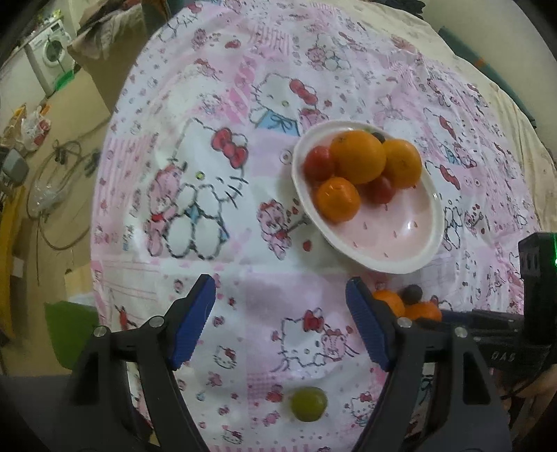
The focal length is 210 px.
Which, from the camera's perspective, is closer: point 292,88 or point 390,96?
point 292,88

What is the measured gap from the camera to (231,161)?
19.9cm

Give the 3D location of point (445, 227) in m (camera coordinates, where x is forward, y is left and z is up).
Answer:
(0.231, -0.229, -0.005)

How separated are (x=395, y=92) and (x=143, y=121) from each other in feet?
1.426

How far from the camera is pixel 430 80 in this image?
0.332 meters

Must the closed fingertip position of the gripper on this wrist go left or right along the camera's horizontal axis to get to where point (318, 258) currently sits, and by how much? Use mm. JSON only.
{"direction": "right", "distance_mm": 36}

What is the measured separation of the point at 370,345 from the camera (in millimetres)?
73

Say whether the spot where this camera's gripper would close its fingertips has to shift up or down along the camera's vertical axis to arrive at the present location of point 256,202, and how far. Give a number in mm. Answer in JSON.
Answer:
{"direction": "up", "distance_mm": 54}

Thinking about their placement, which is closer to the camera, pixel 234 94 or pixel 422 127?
pixel 234 94

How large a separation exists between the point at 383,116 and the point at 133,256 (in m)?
0.378

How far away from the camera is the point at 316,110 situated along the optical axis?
0.259 metres

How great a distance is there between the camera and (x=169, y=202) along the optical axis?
169mm

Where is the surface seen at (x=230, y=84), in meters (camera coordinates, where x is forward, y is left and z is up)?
(0.238, 0.066, 0.186)

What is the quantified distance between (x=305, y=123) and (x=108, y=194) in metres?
0.261

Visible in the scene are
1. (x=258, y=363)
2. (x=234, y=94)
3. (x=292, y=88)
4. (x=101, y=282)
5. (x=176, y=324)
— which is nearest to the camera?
(x=176, y=324)

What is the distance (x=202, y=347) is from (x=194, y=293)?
8.0 cm

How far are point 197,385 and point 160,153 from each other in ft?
0.707

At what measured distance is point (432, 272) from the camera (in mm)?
205

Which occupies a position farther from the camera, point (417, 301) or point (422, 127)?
point (422, 127)

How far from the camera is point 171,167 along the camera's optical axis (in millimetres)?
178

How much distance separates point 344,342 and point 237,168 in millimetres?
192

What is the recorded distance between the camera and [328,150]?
0.638 ft

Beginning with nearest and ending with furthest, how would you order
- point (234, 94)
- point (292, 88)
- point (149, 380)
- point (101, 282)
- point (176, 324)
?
point (149, 380)
point (176, 324)
point (101, 282)
point (234, 94)
point (292, 88)

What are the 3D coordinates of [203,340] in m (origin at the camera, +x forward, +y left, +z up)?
(0.141, 0.059, -0.091)

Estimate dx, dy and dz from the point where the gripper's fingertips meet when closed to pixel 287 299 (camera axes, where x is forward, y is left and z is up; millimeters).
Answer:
(41, -7, -29)

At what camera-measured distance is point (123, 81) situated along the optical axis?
0.651 ft

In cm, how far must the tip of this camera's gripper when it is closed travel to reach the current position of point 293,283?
5.2
